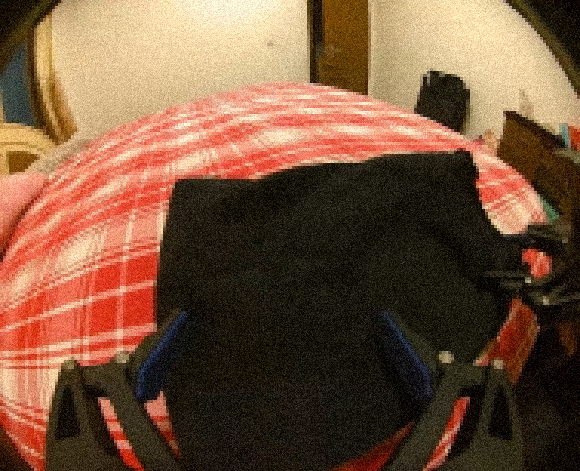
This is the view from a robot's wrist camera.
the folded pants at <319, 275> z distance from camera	12 centimeters
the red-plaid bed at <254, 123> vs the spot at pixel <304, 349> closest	the spot at pixel <304, 349>
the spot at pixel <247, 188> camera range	16 centimeters
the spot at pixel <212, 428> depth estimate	7 centimeters
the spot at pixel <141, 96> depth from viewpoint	133 centimeters
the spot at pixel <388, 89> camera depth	198 centimeters
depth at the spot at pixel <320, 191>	16 centimeters
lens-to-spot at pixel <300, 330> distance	10 centimeters
